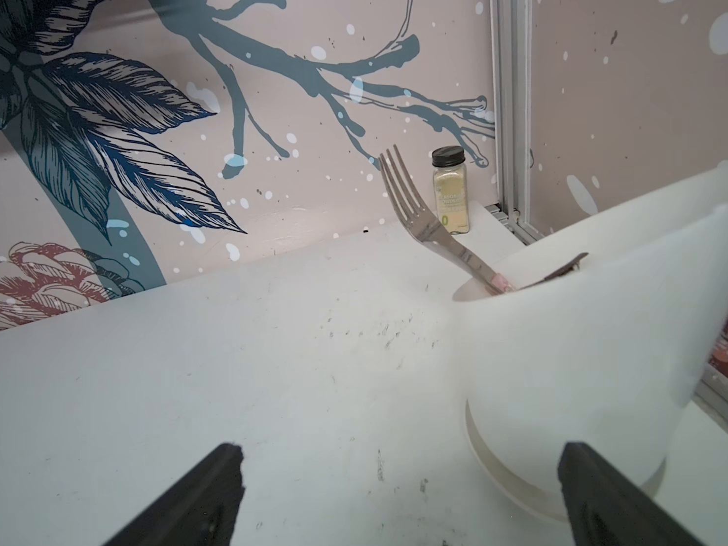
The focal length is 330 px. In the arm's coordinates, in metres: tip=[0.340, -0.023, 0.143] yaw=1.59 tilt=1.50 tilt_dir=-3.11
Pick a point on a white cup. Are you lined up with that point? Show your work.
White cup: pixel (591, 359)
Where the gripper would land, going straight down: below the picture
Error right in the picture ≈ 0.072 m
Error up in the picture ≈ 0.036 m
Picture right, in the arm's axes = (cos(yaw), sin(yaw)) = (cos(1.59), sin(1.59)) = (-0.019, 1.000)
Picture up, in the arm's axes = (-sin(yaw), cos(yaw)) = (-1.000, -0.019)
Move = error right · picture right + error up · picture up = 0.072 · (-0.019, 1.000) + 0.036 · (-1.000, -0.019) = (-0.037, 0.071) m
New position = tip + move = (0.340, -0.023) + (-0.037, 0.071) = (0.303, 0.048) m
Distance to move = √((-0.037)² + 0.071²) = 0.080 m
Lined up (within 0.02 m)? 0.080 ≥ 0.02, so no
